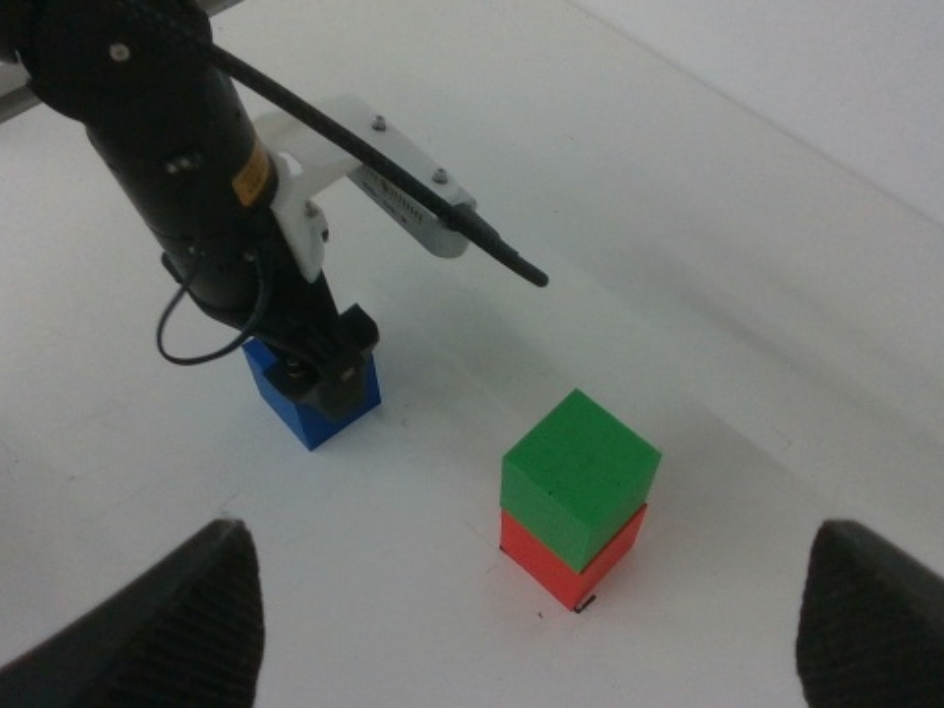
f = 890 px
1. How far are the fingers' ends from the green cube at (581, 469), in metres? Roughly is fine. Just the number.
0.26
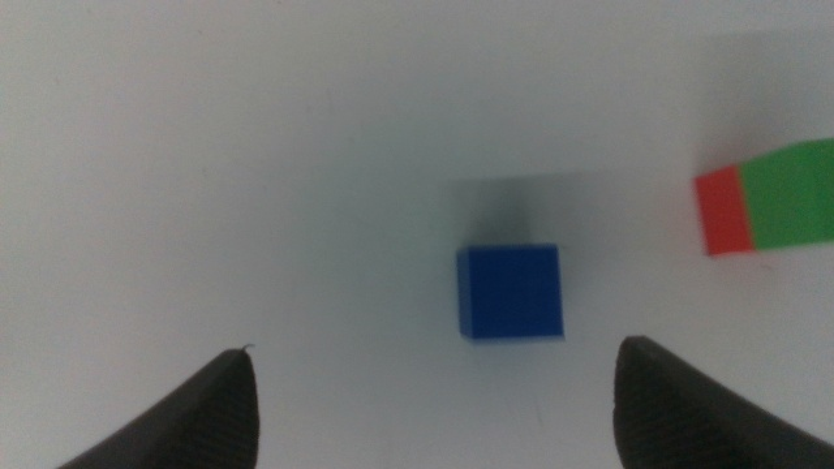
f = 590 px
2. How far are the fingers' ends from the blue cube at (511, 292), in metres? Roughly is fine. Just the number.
0.21
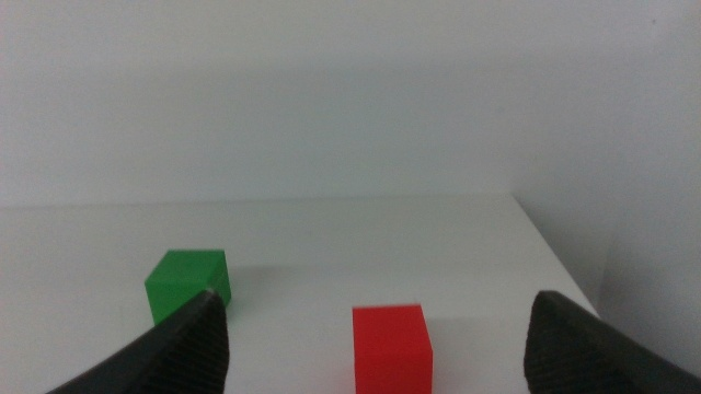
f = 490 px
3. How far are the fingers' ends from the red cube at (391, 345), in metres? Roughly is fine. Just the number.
0.21
